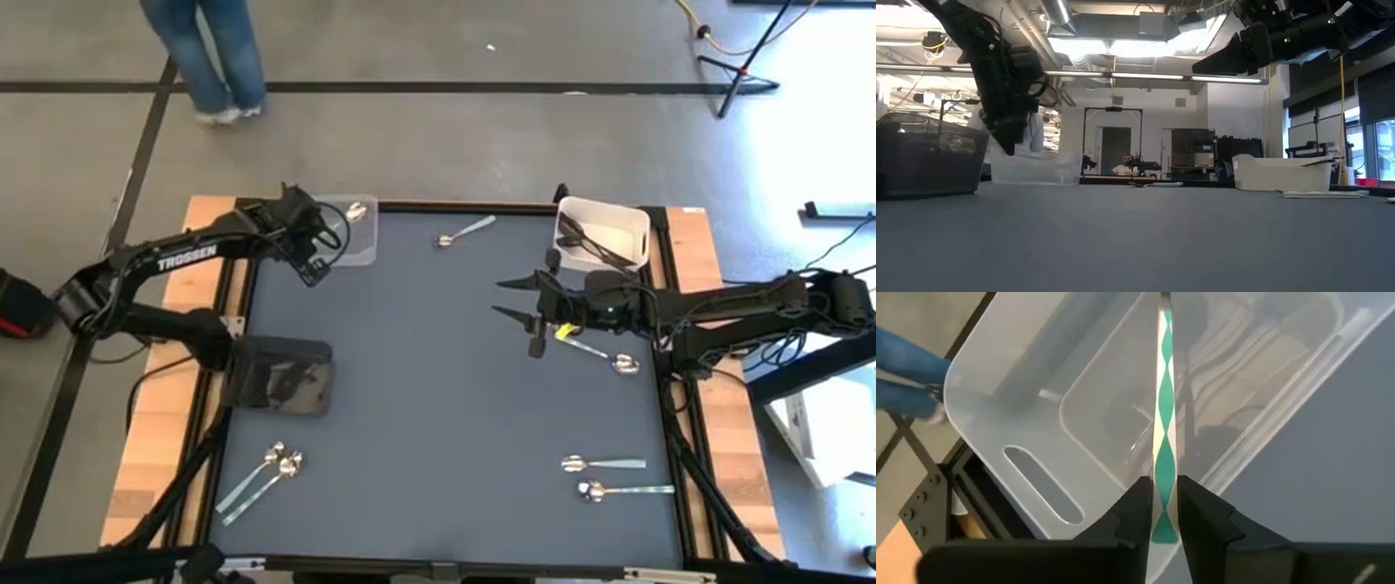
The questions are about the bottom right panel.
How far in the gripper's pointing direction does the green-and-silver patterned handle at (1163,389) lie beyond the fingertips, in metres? 0.014 metres
